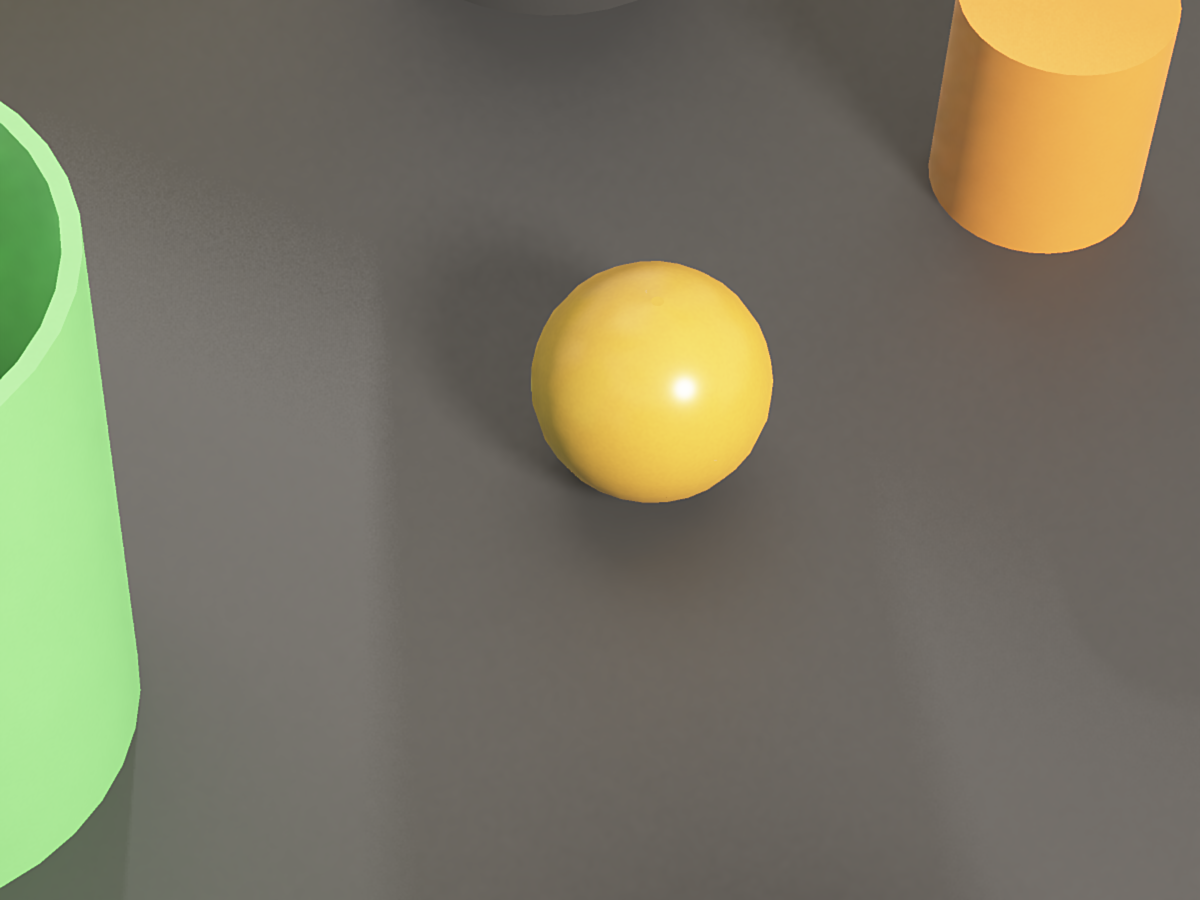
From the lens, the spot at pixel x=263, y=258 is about 61.5 centimetres away.
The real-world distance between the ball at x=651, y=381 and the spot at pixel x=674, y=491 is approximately 2.4 centimetres.
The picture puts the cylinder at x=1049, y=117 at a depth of 59.5 centimetres.
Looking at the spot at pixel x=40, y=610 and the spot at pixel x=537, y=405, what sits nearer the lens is the spot at pixel x=40, y=610.
